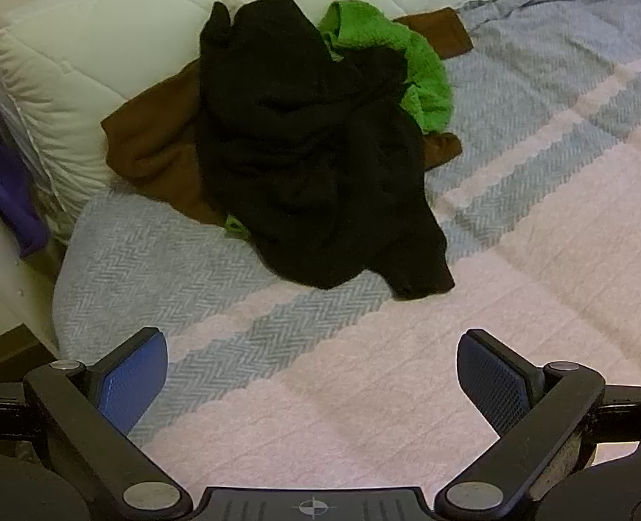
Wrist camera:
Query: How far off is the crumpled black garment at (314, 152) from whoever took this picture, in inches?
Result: 25.3 in.
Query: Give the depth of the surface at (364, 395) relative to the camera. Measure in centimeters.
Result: 49.5 cm.
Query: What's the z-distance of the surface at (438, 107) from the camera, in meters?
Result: 0.675 m.
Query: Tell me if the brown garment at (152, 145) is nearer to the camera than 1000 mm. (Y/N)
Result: Y.
